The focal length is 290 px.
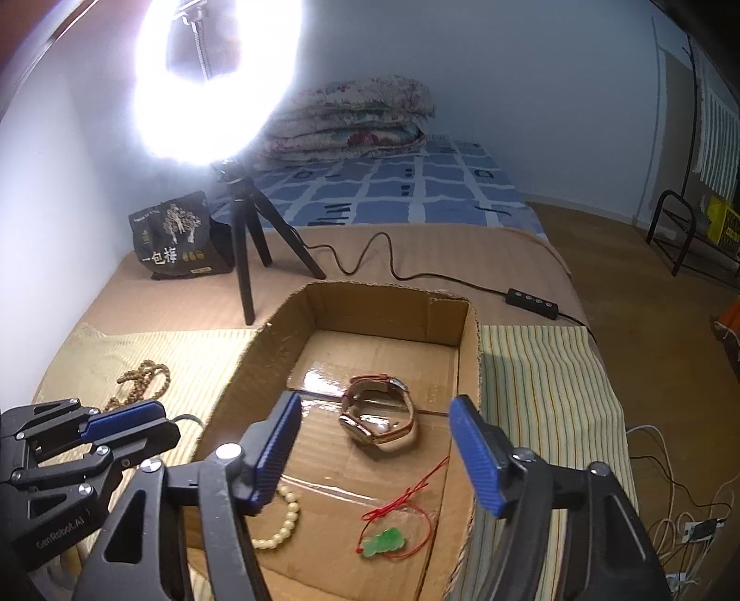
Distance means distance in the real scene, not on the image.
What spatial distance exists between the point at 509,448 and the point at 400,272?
1.055ft

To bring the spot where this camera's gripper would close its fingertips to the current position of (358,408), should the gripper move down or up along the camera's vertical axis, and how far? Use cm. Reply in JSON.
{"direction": "down", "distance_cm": 3.9}

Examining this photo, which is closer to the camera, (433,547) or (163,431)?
(163,431)

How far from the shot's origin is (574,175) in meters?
1.169

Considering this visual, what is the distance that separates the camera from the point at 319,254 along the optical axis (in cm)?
43.9

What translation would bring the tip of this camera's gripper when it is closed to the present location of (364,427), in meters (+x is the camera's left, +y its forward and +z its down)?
(0.008, 0.071, 0.043)

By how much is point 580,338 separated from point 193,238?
572 millimetres

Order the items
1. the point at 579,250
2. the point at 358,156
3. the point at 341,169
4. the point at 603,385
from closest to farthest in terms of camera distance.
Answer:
the point at 603,385 < the point at 341,169 < the point at 358,156 < the point at 579,250

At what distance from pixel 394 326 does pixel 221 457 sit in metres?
0.222

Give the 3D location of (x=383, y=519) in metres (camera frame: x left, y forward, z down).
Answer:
(-0.007, 0.168, 0.142)

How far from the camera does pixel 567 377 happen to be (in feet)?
0.763

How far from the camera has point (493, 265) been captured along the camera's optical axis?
37.6cm

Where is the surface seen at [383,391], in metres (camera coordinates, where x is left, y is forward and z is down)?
(-0.009, 0.242, 0.061)

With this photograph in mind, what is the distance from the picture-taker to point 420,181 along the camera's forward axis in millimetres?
694

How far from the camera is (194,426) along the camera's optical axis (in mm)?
236

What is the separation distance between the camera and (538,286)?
340 mm

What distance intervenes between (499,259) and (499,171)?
0.609 metres

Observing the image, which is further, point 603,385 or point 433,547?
point 603,385

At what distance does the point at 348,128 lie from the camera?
861mm

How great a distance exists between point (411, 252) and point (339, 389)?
0.248 m

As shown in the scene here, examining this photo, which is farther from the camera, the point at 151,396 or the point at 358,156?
the point at 358,156

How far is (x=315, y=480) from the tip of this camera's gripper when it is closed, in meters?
0.119

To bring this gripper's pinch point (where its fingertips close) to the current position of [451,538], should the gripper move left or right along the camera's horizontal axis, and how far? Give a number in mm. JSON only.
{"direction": "right", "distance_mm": 45}

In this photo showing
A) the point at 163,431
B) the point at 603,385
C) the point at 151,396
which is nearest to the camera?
the point at 163,431

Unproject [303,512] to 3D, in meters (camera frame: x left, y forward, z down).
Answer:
(0.053, 0.174, 0.143)

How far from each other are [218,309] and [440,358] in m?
0.313

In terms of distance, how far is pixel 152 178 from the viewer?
0.577 m
